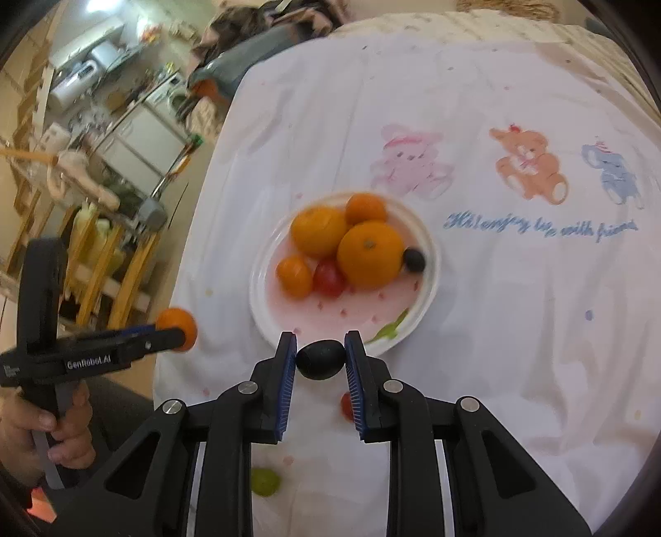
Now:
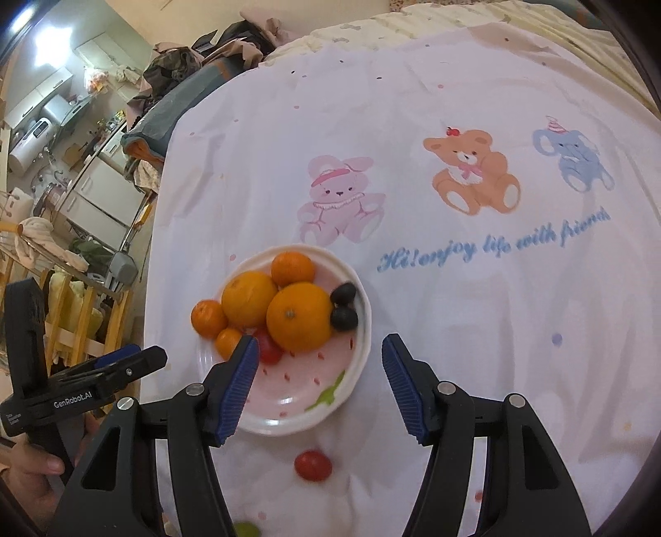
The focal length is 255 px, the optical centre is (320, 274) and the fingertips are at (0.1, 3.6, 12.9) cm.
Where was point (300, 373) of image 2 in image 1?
[358, 310]
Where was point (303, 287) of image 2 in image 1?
[378, 225]
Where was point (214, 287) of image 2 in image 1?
[276, 220]
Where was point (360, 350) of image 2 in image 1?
[425, 292]
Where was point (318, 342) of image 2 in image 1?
[387, 278]
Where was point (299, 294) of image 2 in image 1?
[376, 229]
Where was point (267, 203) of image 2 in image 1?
[339, 154]
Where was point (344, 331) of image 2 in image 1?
[412, 272]
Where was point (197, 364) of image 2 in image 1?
[248, 283]
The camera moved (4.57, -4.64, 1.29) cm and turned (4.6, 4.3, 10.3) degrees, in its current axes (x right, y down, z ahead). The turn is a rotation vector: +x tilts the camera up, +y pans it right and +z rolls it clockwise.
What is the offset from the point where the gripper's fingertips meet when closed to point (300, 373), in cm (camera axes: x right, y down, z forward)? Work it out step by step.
Match in image 1: (358, 310)
Lens distortion: too large to triangulate
Estimated depth ≈ 23.3 cm
Right of the camera ≈ -2.0 cm
Down from the camera ≈ 9.5 cm
From the fingertips = (right, down, depth) - fingertips = (-2.0, 9.5, 23.3) - (0.1, 3.6, 12.9) = (-2.1, 5.9, 10.4) cm
Between the fingers? no
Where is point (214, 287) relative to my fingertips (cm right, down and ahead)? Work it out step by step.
Match in image 1: (276, 220)
Lens distortion: too large to triangulate
Estimated depth ≈ 31.4 cm
Right of the camera ≈ -14.0 cm
Down from the camera ≈ 1.7 cm
From the fingertips = (right, down, depth) - fingertips = (-14.0, 1.7, 31.4) - (0.1, 3.6, 12.9) = (-14.1, -1.9, 18.5) cm
Between the fingers? no
